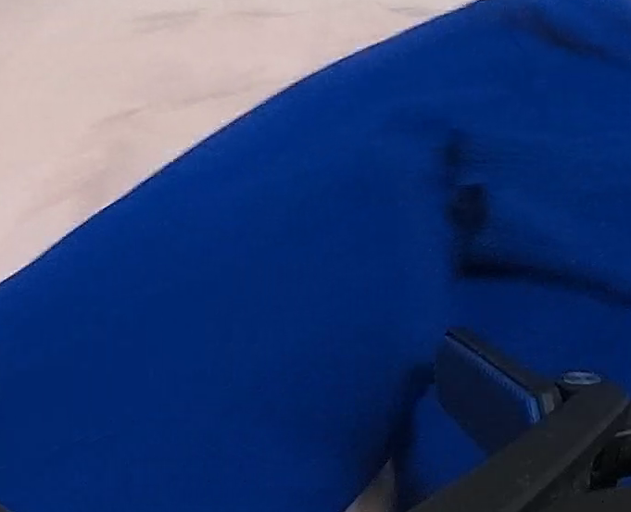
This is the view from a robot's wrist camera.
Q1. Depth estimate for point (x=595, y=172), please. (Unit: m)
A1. 0.246 metres

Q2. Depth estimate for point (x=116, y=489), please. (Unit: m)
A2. 0.163 metres

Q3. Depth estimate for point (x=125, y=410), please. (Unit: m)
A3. 0.179 metres

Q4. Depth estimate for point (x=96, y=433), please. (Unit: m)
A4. 0.173 metres

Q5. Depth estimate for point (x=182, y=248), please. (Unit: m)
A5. 0.216 metres

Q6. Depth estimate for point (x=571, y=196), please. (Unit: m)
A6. 0.238 metres

